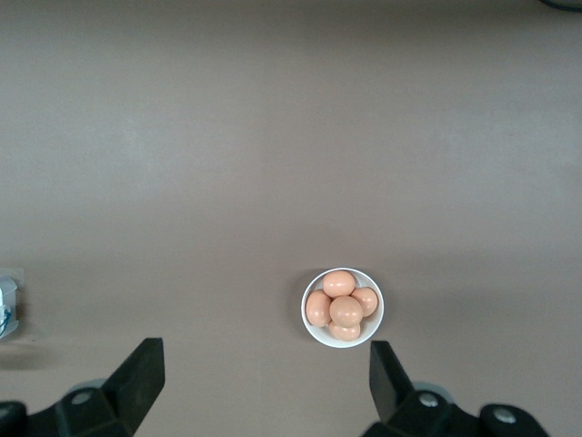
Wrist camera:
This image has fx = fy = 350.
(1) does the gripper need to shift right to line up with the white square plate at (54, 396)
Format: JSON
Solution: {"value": null}
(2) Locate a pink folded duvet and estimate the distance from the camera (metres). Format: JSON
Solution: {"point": null, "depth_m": null}
